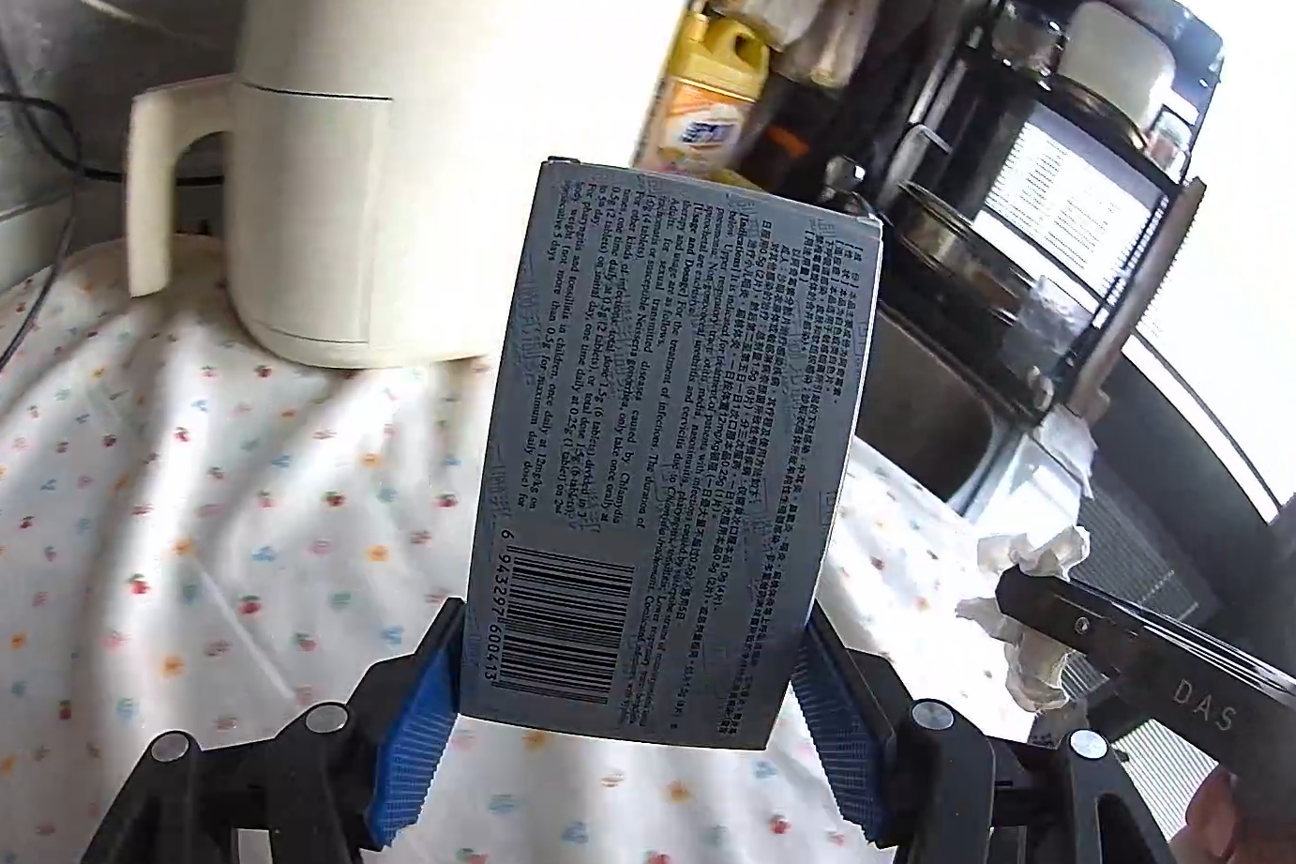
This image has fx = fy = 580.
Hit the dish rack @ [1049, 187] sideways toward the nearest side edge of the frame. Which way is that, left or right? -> Right
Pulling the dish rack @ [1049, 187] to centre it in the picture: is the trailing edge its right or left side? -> Right
